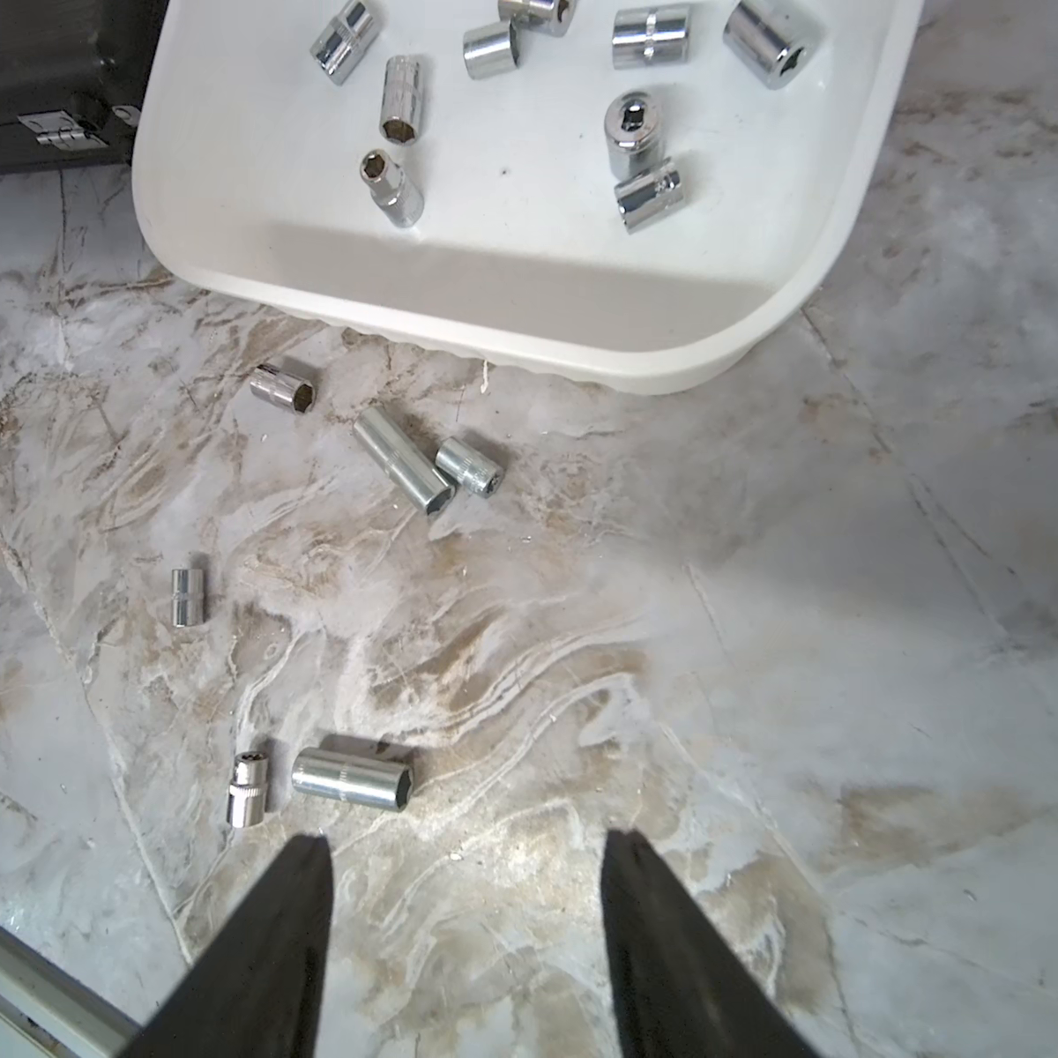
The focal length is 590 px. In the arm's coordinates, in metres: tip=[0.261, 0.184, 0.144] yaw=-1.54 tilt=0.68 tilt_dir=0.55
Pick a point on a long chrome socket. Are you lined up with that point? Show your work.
Long chrome socket: at (384, 438)
Spot straight below the gripper: (605, 716)
Error right in the image ≈ -0.083 m
Error up in the image ≈ 0.099 m
Image right, in the arm's axes = (cos(yaw), sin(yaw)) = (cos(-1.54), sin(-1.54)) = (0.031, -1.000)
Image up, in the arm's axes = (-sin(yaw), cos(yaw)) = (1.000, 0.031)
Move = error right × image right + error up × image up = -0.083 × (0.031, -1.000) + 0.099 × (1.000, 0.031) = (0.096, 0.086) m
Target = tip + move = (0.261, 0.184) + (0.096, 0.086) = (0.357, 0.270) m
Distance to move = √(0.096² + 0.086²) = 0.129 m
Lined up (within 0.02 m)? 0.129 ≥ 0.02, so no
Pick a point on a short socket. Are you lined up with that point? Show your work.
Short socket: at (631, 119)
Spot straight below the gripper: (605, 716)
Error right in the image ≈ 0.016 m
Error up in the image ≈ 0.197 m
Image right, in the arm's axes = (cos(yaw), sin(yaw)) = (cos(-1.54), sin(-1.54)) = (0.031, -1.000)
Image up, in the arm's axes = (-sin(yaw), cos(yaw)) = (1.000, 0.031)
Move = error right × image right + error up × image up = 0.016 × (0.031, -1.000) + 0.197 × (1.000, 0.031) = (0.197, -0.010) m
Target = tip + move = (0.261, 0.184) + (0.197, -0.010) = (0.458, 0.174) m
Distance to move = √(0.197² + (-0.010)²) = 0.197 m
Lined up (within 0.02 m)? 0.197 ≥ 0.02, so no
